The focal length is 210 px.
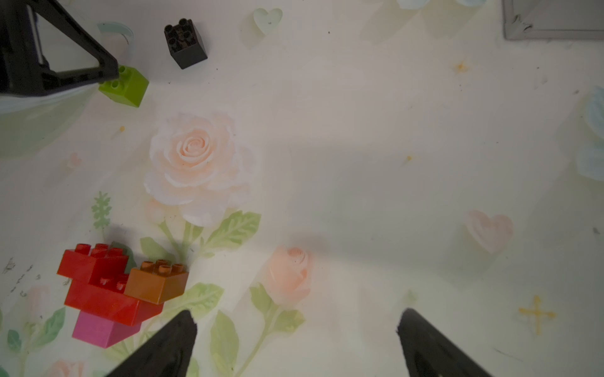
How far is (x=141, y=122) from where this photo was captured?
23.1 cm

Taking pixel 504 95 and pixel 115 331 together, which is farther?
pixel 504 95

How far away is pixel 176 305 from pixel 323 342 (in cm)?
13.6

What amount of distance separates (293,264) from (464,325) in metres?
0.14

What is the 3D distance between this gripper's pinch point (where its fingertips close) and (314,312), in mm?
98

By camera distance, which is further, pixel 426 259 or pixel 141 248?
pixel 141 248

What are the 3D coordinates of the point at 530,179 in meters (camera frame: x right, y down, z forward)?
(0.204, -0.015, 0.184)

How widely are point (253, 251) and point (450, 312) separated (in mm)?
172

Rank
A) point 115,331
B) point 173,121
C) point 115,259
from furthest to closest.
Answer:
point 173,121 > point 115,259 > point 115,331

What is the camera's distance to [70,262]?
0.18m

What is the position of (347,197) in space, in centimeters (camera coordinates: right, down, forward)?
(4.8, 0.0, 19.6)

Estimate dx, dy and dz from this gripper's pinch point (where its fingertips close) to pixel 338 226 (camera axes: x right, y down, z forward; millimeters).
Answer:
(37, -25, 97)

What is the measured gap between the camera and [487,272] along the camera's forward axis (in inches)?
6.88

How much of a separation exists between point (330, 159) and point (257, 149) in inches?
2.91

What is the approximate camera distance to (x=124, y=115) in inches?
9.24

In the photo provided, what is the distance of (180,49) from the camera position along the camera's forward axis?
0.22 metres

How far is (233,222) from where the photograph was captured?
20.2 centimetres

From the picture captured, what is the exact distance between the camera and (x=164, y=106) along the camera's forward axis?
23.2cm

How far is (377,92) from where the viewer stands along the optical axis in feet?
0.69

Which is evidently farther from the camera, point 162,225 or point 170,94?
point 170,94

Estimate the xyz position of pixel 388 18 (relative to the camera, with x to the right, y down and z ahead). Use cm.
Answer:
(9.7, -17.6, 22.4)

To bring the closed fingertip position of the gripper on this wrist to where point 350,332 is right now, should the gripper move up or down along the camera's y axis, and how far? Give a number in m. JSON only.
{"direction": "down", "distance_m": 0.055}

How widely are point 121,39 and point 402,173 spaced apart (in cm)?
35.0

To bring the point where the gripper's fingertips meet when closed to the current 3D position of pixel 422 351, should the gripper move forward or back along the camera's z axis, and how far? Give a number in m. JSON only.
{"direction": "back", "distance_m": 0.018}

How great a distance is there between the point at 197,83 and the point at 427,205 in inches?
10.28

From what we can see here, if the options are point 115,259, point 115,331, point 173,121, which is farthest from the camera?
point 173,121

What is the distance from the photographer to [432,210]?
18.7cm
